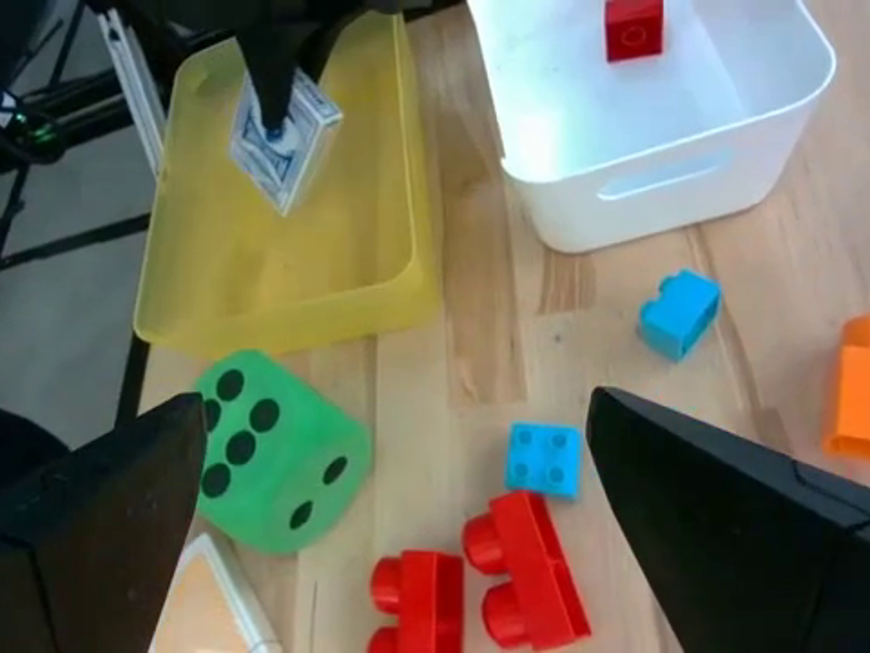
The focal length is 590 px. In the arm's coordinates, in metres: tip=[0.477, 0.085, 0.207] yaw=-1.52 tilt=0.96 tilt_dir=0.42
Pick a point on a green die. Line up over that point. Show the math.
Green die: pixel (272, 450)
Going straight down, the gripper lands at: (585, 559)
Offset right in the picture ≈ -0.120 m
Offset up in the picture ≈ 0.045 m
Picture right, in the arm's axes = (cos(yaw), sin(yaw)) = (cos(-1.52), sin(-1.52)) = (0.051, -0.999)
Picture up, in the arm's axes = (-sin(yaw), cos(yaw)) = (0.999, 0.051)
Move = offset right · picture right + offset up · picture up = -0.120 · (0.051, -0.999) + 0.045 · (0.999, 0.051) = (0.039, 0.122) m
Goal = tip + move = (0.477, 0.085) + (0.039, 0.122) = (0.516, 0.207) m
Length of the move = √(0.039² + 0.122²) = 0.128 m
Lined up before moving (within 0.02 m)? 0.128 ≥ 0.02, so no
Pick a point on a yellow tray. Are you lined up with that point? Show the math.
Yellow tray: pixel (278, 272)
Going straight down, the gripper lands at: (585, 559)
Offset right in the picture ≈ -0.174 m
Offset up in the picture ≈ 0.200 m
Picture right, in the arm's axes = (cos(yaw), sin(yaw)) = (cos(-1.52), sin(-1.52)) = (0.051, -0.999)
Picture up, in the arm's axes = (-sin(yaw), cos(yaw)) = (0.999, 0.051)
Move = offset right · picture right + offset up · picture up = -0.174 · (0.051, -0.999) + 0.200 · (0.999, 0.051) = (0.191, 0.184) m
Goal = tip + move = (0.477, 0.085) + (0.191, 0.184) = (0.668, 0.269) m
Length of the move = √(0.191² + 0.184²) = 0.265 m
Lined up (within 0.02 m)? 0.265 ≥ 0.02, so no
